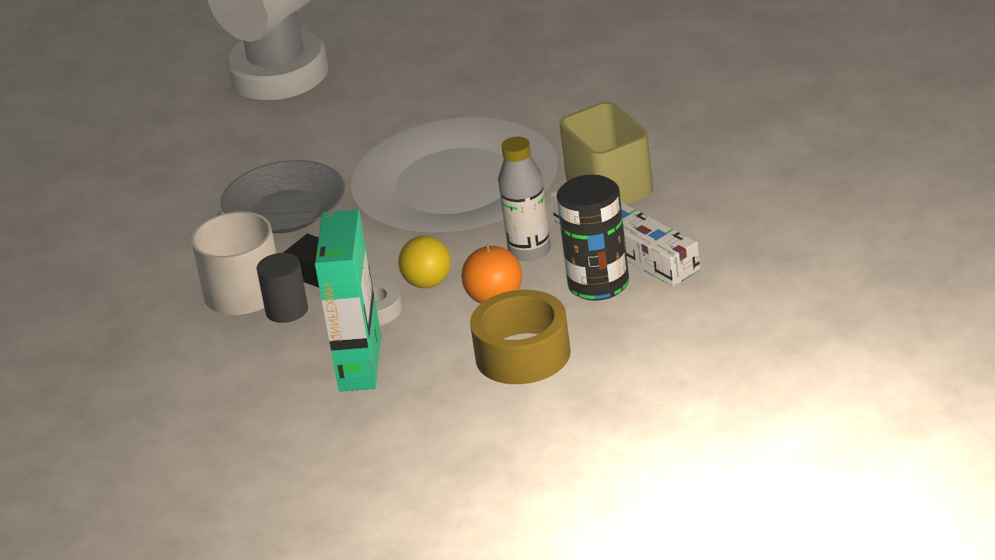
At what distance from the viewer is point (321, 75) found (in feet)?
11.388

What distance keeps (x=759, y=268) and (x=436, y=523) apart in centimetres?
50.7

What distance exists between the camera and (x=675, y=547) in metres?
2.701

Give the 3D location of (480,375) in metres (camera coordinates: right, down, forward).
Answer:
(-0.017, 0.098, 2.957)

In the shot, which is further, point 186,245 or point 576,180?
point 186,245

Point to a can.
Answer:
(593, 236)

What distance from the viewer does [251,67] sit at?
3.459 metres

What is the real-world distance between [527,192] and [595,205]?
0.389ft

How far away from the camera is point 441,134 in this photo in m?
3.329

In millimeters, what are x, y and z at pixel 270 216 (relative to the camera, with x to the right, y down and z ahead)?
(-257, -72, 3241)

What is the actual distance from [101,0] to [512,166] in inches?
34.58

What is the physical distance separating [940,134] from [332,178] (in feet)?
2.260

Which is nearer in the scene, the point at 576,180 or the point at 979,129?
the point at 576,180

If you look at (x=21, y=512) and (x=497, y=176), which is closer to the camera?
(x=21, y=512)

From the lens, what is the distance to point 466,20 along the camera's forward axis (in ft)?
11.684

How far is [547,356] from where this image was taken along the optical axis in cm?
292.7

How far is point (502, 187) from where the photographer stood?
3.072 metres

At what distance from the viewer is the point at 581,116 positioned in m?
3.213
